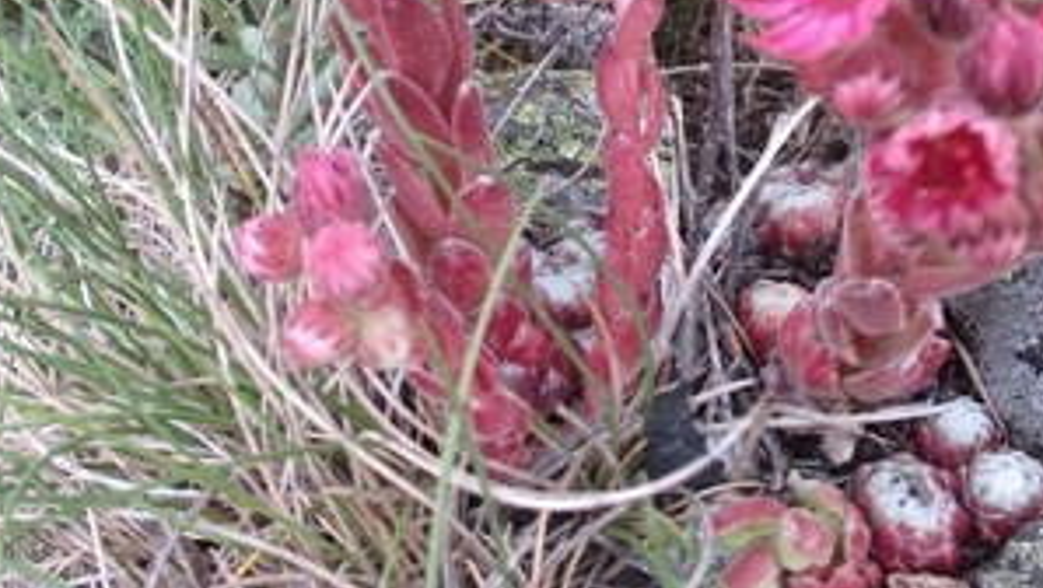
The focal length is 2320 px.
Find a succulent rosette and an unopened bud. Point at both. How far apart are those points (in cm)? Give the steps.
Succulent rosette: pixel (796, 558), depth ≈ 24.6 cm
Unopened bud: pixel (1009, 64), depth ≈ 19.7 cm
Difference across the image ≈ 5.2 cm
Depth difference = 24.6 − 19.7 = 4.9 cm
Distance = √(difference across the image² + depth difference²) = √(5.2² + 4.9²) = 7.1 cm
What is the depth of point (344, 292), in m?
0.22
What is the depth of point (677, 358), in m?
0.28
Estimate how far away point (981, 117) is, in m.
0.20
